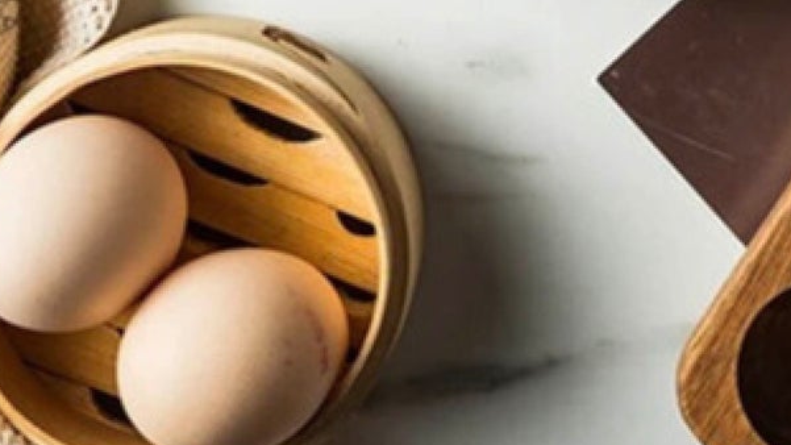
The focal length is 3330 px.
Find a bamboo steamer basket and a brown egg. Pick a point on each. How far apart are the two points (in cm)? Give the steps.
Bamboo steamer basket: pixel (242, 190), depth ~ 80.0 cm
Brown egg: pixel (230, 356), depth ~ 76.4 cm
Difference across the image ~ 3.3 cm
Depth difference = 80.0 - 76.4 = 3.6 cm
Straight-line distance = sqrt(difference across the image**2 + depth difference**2) = sqrt(3.3**2 + 3.6**2) = 4.9 cm
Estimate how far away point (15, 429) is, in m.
0.805
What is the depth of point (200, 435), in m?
0.767
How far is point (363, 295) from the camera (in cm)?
80.2
